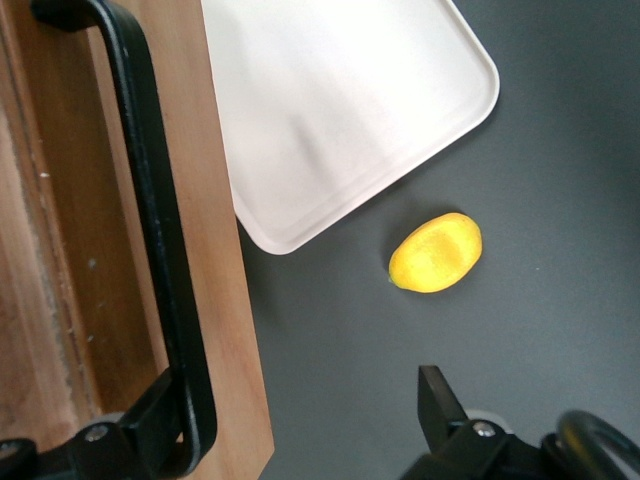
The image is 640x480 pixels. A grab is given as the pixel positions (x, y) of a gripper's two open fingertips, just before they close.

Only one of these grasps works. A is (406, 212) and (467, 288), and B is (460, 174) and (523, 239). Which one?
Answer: A

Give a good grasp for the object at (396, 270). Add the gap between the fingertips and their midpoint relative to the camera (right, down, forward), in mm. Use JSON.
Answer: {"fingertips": [[406, 220], [463, 284]], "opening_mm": 75, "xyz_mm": [98, 11, 342]}

